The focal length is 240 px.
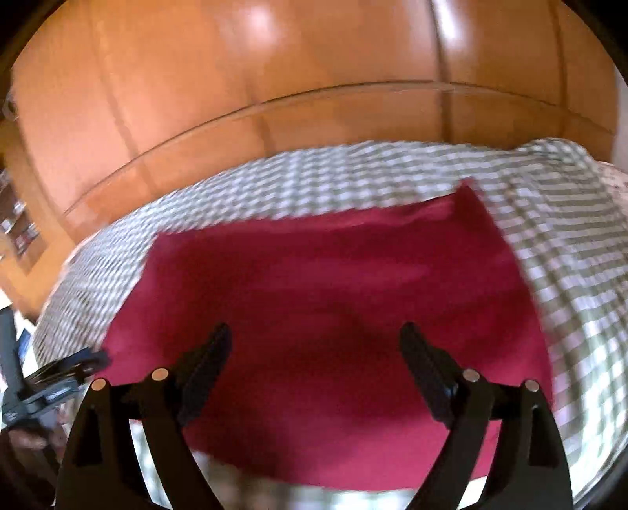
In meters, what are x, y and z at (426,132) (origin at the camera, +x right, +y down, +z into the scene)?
(0.243, -0.275, 0.418)

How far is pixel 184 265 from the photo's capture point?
255 millimetres

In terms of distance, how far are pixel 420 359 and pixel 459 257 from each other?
5.60 inches

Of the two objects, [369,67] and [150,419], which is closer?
[150,419]

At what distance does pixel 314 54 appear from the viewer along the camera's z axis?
328 millimetres

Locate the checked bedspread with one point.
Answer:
(569, 243)

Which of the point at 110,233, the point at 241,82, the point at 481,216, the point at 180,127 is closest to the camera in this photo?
the point at 481,216

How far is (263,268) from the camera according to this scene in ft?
0.757

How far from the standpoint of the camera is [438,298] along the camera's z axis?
16.6 centimetres

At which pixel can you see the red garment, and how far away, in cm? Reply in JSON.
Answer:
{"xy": [326, 298], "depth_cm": 19.5}

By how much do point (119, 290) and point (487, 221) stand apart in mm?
537

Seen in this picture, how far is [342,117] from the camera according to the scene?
1.390 ft

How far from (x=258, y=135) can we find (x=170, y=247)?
324 millimetres

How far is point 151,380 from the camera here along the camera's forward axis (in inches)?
2.50

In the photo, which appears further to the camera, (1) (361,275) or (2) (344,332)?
(1) (361,275)

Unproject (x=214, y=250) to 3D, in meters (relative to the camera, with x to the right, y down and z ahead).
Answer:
(-0.110, -0.014, 0.259)

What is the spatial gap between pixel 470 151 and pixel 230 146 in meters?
0.501

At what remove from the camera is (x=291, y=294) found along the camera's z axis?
0.674 feet

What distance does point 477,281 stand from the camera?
6.53 inches
